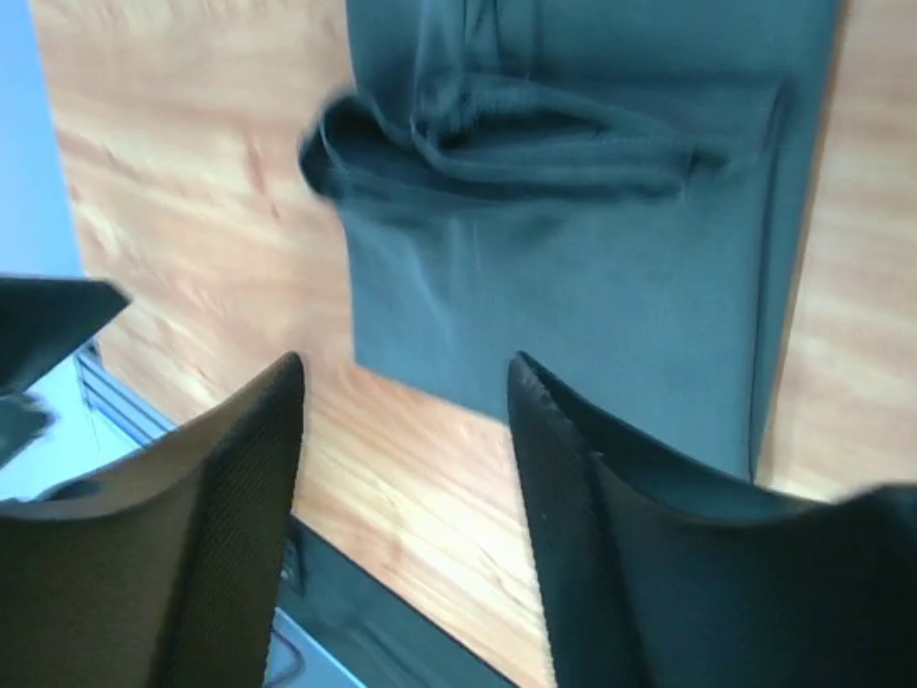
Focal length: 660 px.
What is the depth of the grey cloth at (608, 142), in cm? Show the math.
True size ≈ 16.9 cm
Endpoints: (346, 95), (806, 178)
Size in the image = √((806 − 346)² + (178 − 95)²) = 467 px
Distance = focal length × true size / size in the image = 660 × 16.9 / 467 = 23.9 cm
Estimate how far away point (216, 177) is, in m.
0.45
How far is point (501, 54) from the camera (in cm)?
25.8
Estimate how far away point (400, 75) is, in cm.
29.7
